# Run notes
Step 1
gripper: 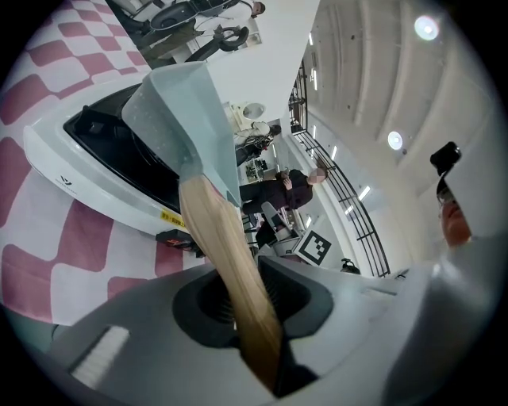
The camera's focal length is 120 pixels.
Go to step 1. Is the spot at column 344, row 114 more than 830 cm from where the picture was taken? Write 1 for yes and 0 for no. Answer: 0
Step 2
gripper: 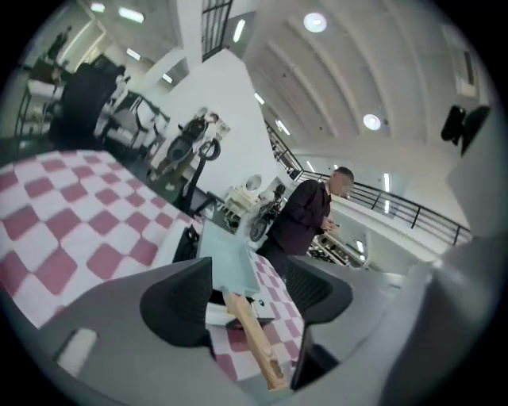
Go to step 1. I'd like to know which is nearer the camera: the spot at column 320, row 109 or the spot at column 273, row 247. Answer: Closer: the spot at column 273, row 247
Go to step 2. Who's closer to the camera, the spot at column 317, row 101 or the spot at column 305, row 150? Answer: The spot at column 317, row 101 is the nearer one.
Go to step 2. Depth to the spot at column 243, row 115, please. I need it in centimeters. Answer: About 299 cm.
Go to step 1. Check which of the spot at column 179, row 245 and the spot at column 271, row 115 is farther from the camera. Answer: That's the spot at column 271, row 115.
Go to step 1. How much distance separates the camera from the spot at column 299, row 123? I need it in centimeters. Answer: The depth is 516 cm.
